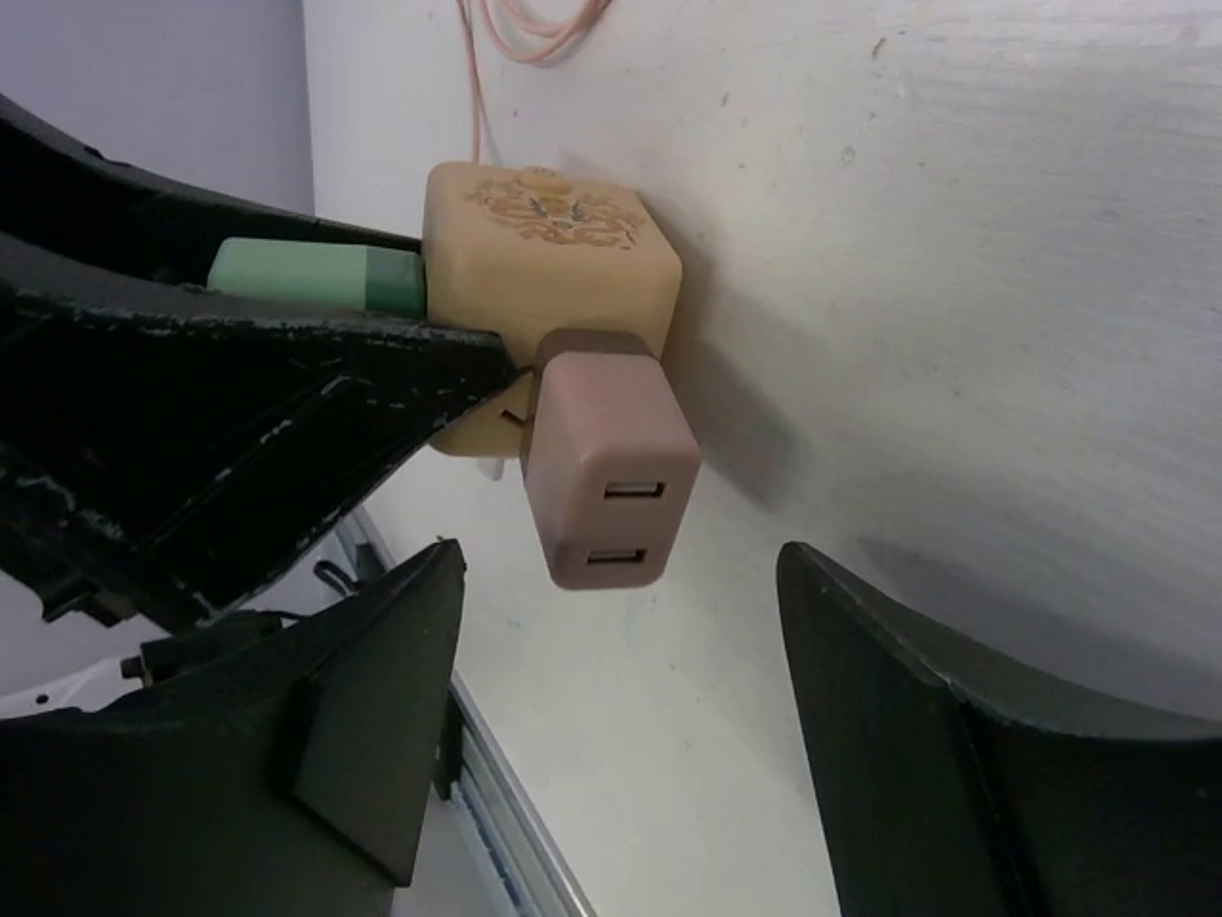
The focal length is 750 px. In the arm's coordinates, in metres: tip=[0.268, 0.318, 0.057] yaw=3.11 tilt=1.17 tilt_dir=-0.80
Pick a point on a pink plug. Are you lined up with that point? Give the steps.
Pink plug: at (610, 469)
Where the gripper would land, going straight down: (622, 560)
Offset right in the picture ≈ 0.005 m
Offset up in the picture ≈ 0.020 m
Picture right, in the arm's axes = (cos(yaw), sin(yaw)) = (cos(3.11), sin(3.11)) = (-1.000, 0.032)
Picture up, in the arm's axes = (-sin(yaw), cos(yaw)) = (-0.032, -1.000)
Move = offset right * picture right + offset up * picture up = 0.005 * (-1.000, 0.032) + 0.020 * (-0.032, -1.000) = (-0.006, -0.020) m
Goal = tip + move = (0.268, 0.318) + (-0.006, -0.020) = (0.262, 0.298) m
Distance to move = sqrt((-0.006)^2 + (-0.020)^2) = 0.021 m
Lined up (within 0.02 m)? 0.021 >= 0.02, so no
